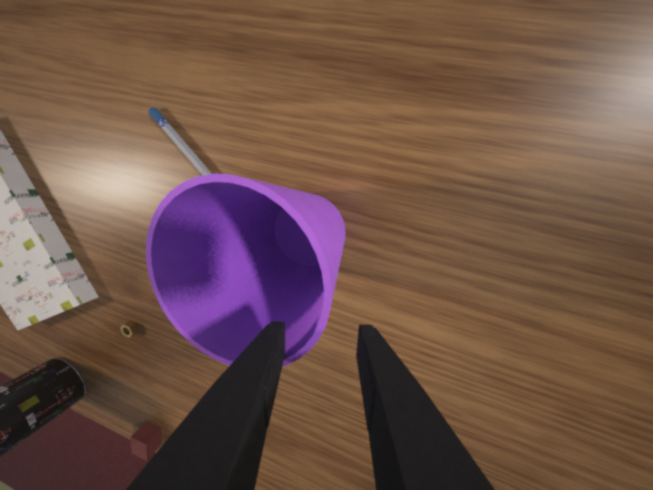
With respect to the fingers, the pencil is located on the left.
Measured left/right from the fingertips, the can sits 36.3 cm left.
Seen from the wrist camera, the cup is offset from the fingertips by 5.6 cm left.
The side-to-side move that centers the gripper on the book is 33.1 cm left.
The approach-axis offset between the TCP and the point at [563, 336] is 5.6 cm.
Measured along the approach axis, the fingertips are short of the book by 16.5 cm.
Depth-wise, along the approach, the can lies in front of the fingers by 13.9 cm.
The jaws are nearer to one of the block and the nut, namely the nut.
